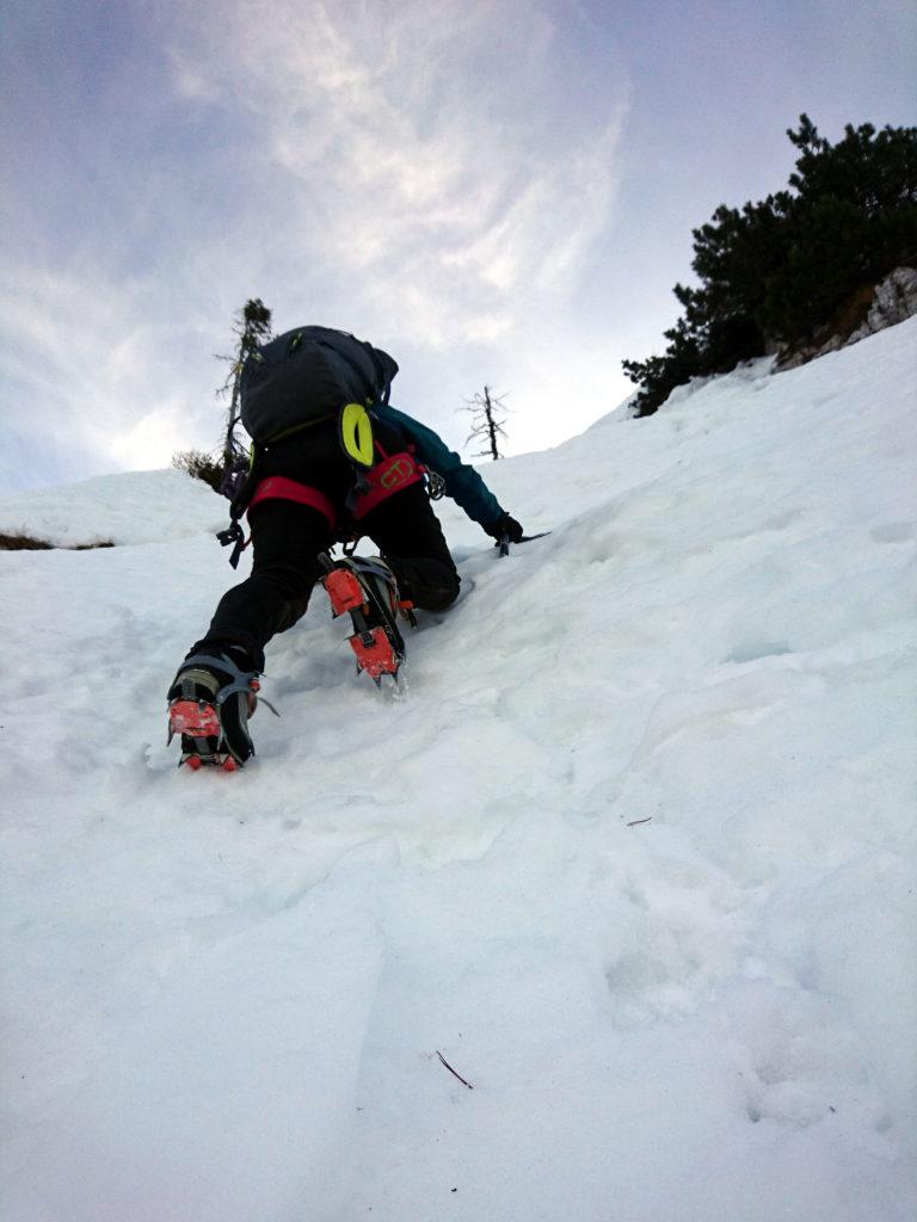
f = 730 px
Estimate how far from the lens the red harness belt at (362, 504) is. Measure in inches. I'd estimate 66.4 in.
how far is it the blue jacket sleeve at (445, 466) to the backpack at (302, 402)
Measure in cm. 43.3 cm or so.
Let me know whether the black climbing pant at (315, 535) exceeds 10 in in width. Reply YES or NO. YES.
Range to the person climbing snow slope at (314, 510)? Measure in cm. Depth: 154.6 cm.
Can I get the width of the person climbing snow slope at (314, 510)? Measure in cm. It measures about 53.3 cm.
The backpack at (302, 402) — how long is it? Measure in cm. About 53.2 cm, I think.
